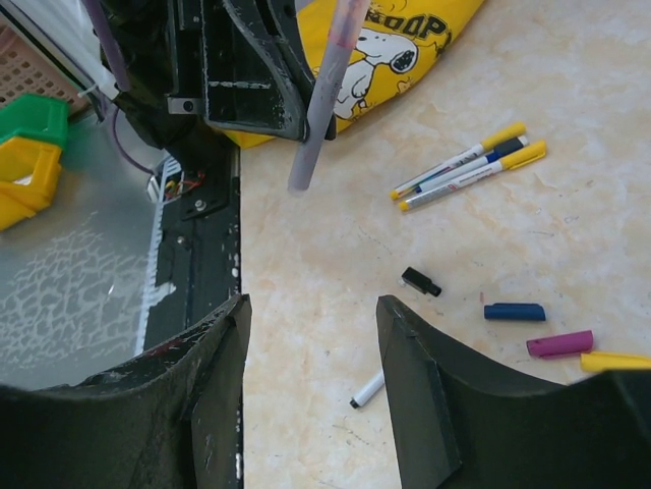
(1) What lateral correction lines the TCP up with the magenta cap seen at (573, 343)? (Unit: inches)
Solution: 6.8 in to the right
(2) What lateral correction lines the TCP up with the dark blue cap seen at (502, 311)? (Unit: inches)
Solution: 5.4 in to the right
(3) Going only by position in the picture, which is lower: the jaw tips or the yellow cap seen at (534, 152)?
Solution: the jaw tips
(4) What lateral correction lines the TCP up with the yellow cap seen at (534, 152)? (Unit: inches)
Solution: 7.6 in to the right
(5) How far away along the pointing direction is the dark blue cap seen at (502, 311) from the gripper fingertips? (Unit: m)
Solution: 0.074 m
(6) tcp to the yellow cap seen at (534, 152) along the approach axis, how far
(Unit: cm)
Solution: 21.4 cm
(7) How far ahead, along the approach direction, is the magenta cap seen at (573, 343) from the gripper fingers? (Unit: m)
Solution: 0.042 m
